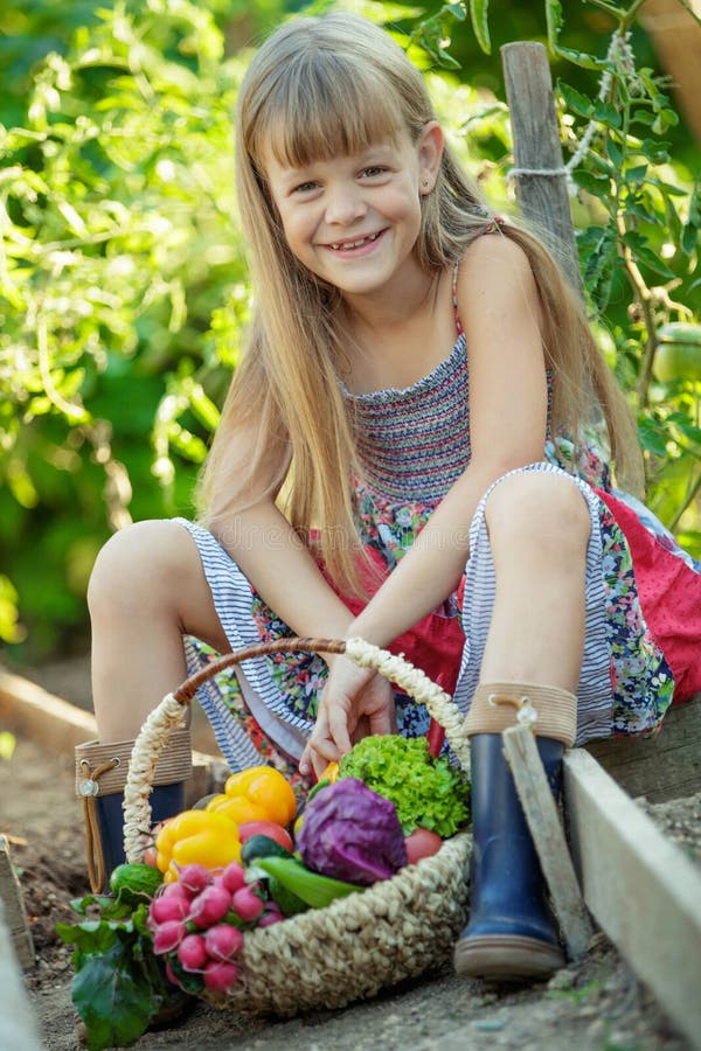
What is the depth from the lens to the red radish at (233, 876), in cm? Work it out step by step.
Opposite edges: (222, 885), (244, 871)
True span across the view ≈ 2.1 cm
Span in the image = √((244 - 222)² + (885 - 871)²) = 26 px
Focal length ≈ 3620 px
Depth = focal length × true span / span in the image = 3620 × 2.1 / 26 = 292.4 cm
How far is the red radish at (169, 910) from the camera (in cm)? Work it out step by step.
Opposite edges: (149, 909), (189, 909)
True span across the view ≈ 3.1 cm
Span in the image = 189 - 149 = 40 px
Depth = focal length × true span / span in the image = 3620 × 3.1 / 40 = 280.6 cm
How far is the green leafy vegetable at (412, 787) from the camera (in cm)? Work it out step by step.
Opposite edges: (361, 741), (464, 829)
True span across the view ≈ 10.8 cm
Span in the image = √((464 - 361)² + (829 - 741)²) = 135 px
Depth = focal length × true span / span in the image = 3620 × 10.8 / 135 = 289.6 cm
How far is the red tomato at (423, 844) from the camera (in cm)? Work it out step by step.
Opposite edges: (404, 843), (442, 843)
True span across the view ≈ 3.0 cm
Span in the image = 442 - 404 = 38 px
Depth = focal length × true span / span in the image = 3620 × 3.0 / 38 = 285.8 cm
